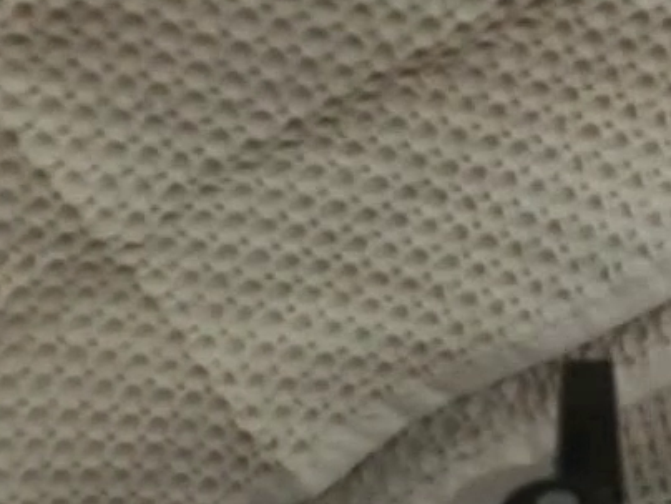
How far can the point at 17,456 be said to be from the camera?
0.23 m

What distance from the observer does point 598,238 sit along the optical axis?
20.9 cm

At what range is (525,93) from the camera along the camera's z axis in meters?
0.21

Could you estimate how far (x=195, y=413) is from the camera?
22.5cm

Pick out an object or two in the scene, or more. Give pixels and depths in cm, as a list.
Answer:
- towel (173, 145): 21.7 cm

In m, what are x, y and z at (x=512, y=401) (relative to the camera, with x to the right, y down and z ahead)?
(0.033, 0.028, 0.224)

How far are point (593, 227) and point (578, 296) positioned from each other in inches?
0.50

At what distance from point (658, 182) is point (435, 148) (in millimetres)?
39

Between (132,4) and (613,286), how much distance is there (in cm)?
9.3

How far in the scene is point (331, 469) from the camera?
0.23m

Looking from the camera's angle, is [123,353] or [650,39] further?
[123,353]

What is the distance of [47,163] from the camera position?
21.7 cm

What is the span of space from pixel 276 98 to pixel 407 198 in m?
0.03

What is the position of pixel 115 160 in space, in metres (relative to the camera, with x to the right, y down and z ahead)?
(-0.036, -0.015, 0.217)

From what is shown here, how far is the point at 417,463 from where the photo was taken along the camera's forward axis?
0.23 meters

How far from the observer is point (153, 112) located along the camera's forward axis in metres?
0.21
